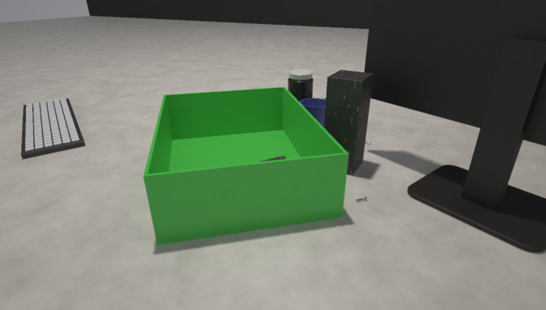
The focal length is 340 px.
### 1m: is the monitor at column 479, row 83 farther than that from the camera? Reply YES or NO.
NO

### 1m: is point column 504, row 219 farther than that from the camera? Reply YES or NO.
NO

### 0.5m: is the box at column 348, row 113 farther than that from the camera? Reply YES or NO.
YES

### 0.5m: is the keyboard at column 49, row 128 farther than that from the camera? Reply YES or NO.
YES

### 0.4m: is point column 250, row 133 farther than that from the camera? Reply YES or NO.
YES

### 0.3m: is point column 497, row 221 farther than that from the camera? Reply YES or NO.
YES

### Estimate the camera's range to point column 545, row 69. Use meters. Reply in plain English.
The z-distance from the camera to point column 545, row 69 is 0.469m.

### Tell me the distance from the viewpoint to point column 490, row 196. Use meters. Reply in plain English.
The distance from the camera to point column 490, row 196 comes out to 0.563m.

